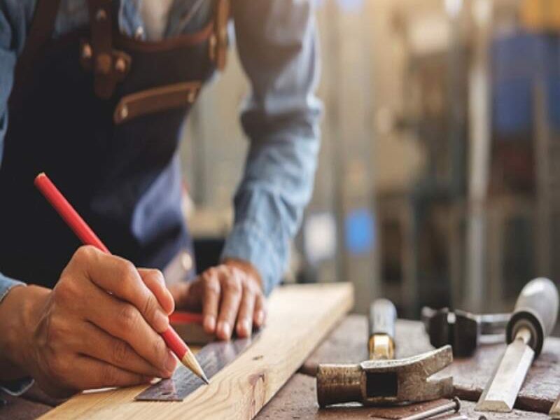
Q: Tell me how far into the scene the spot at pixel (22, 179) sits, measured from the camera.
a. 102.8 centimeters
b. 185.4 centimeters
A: a.
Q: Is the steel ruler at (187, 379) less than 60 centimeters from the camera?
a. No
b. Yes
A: a.
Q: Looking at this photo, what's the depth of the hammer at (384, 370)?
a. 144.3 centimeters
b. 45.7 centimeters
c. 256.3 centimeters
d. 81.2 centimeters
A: d.
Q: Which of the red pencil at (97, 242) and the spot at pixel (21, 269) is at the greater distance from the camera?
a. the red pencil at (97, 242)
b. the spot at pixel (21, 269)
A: b.
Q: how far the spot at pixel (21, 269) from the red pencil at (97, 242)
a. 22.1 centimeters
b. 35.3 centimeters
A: a.
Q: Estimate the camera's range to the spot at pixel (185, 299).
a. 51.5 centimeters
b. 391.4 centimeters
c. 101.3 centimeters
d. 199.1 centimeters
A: c.
